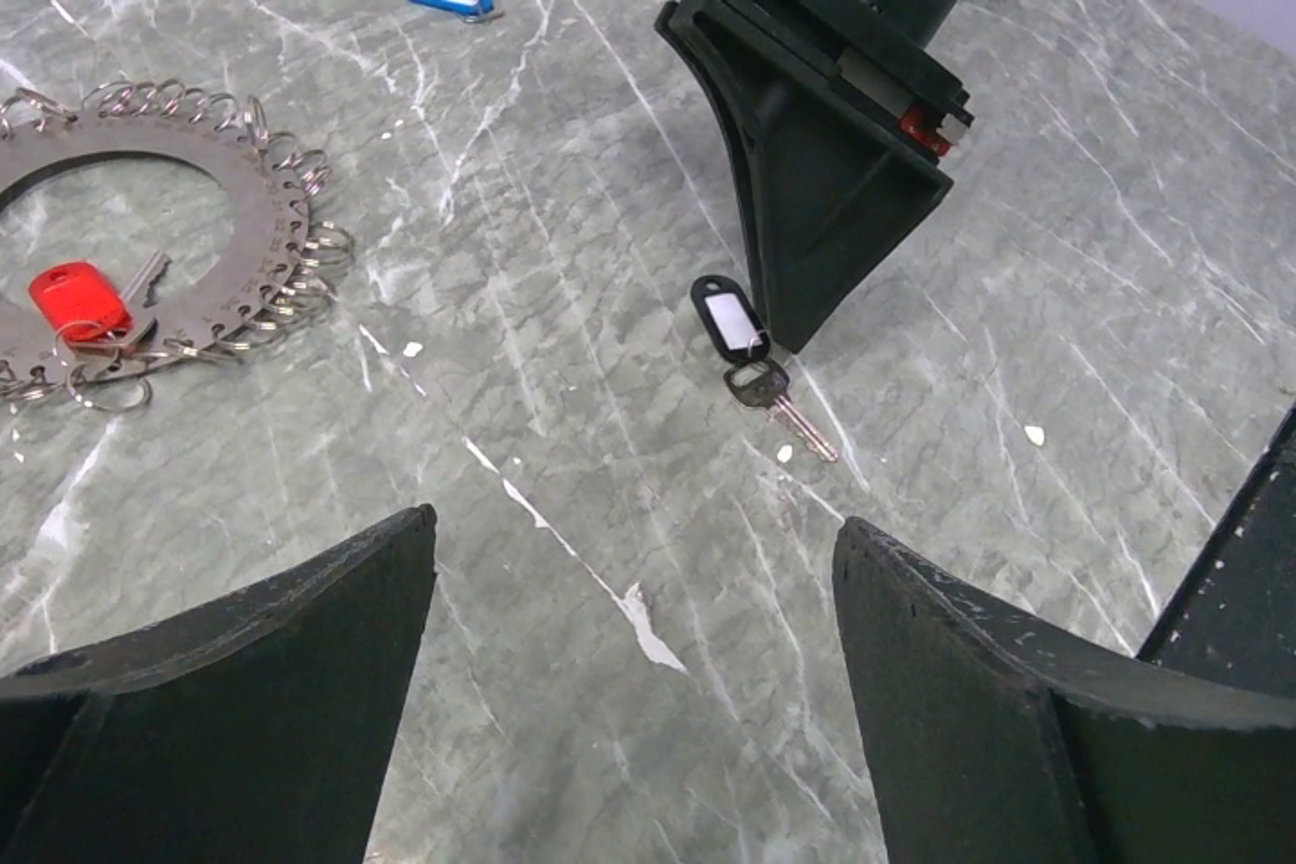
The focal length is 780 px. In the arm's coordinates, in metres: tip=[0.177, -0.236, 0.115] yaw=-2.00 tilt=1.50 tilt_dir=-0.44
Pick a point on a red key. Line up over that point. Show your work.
Red key: pixel (74, 296)
Going straight down, the gripper lands at: (588, 688)
Offset right in the picture ~ -0.189 m
Offset up in the picture ~ 0.119 m
Picture right, in the arm's axes = (cos(yaw), sin(yaw)) = (cos(-2.00), sin(-2.00)) = (-0.416, -0.909)
Picture up, in the arm's axes = (-sin(yaw), cos(yaw)) = (0.909, -0.416)
Move = offset right * picture right + offset up * picture up = -0.189 * (-0.416, -0.909) + 0.119 * (0.909, -0.416) = (0.187, 0.122) m
New position = tip + move = (0.177, -0.236) + (0.187, 0.122) = (0.364, -0.114) m
Distance to move = sqrt(0.187**2 + 0.122**2) = 0.223 m
Lined up to begin with (within 0.02 m)? 0.223 >= 0.02, so no
